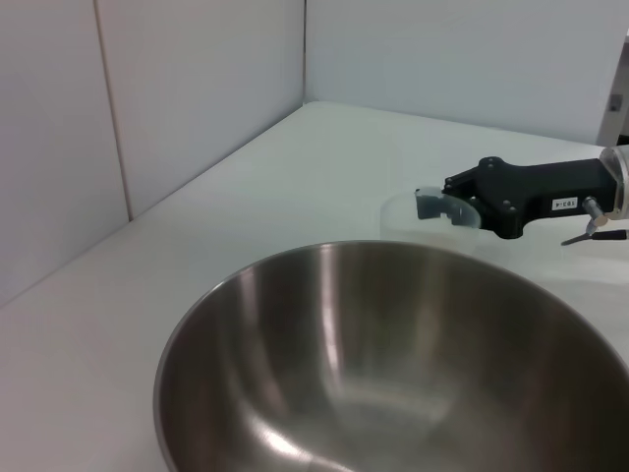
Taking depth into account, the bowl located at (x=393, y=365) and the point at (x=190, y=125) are 350 millimetres apart.
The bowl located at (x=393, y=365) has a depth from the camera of 385 millimetres.
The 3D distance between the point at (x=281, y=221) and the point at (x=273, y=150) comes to 167 millimetres.
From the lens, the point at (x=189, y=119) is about 610 millimetres away.
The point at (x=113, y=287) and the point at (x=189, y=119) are 211 millimetres apart.
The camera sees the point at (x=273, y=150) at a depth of 708 millimetres.
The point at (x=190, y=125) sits 614 millimetres from the camera.
